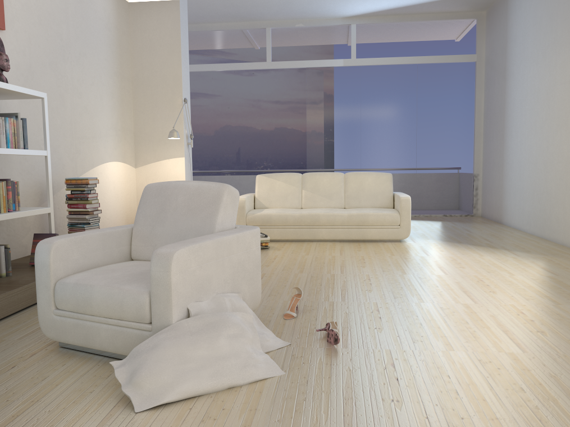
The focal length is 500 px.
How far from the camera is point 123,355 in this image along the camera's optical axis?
2.44 meters

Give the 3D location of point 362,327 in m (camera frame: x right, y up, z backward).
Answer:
(0.45, -0.66, -2.89)

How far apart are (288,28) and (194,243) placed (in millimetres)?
7727

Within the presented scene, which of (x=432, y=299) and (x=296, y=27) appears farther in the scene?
(x=296, y=27)

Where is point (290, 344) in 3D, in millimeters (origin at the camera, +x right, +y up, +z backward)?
(30, -692, -2633)

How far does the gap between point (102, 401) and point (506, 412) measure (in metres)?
1.58

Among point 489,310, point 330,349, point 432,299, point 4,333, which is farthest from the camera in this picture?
point 432,299

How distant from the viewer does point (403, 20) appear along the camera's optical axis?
881 centimetres

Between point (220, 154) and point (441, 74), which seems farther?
point (220, 154)

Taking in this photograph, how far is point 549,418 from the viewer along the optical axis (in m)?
1.83

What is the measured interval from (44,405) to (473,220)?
302 inches

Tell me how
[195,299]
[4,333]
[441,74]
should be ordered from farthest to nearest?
[441,74] → [4,333] → [195,299]

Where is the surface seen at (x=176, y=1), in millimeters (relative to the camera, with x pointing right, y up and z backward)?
(-1449, 2829, -6655)

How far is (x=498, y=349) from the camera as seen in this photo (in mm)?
2516

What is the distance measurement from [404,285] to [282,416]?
224 centimetres

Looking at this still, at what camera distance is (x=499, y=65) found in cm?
792

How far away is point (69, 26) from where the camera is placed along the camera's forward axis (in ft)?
17.2

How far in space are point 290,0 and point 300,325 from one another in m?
6.46

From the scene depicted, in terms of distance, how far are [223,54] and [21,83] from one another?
10.6 metres

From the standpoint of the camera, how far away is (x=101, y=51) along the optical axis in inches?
234

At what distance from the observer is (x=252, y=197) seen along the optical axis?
22.0 feet

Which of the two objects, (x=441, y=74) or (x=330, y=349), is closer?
(x=330, y=349)

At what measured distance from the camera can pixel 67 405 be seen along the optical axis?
1980 millimetres
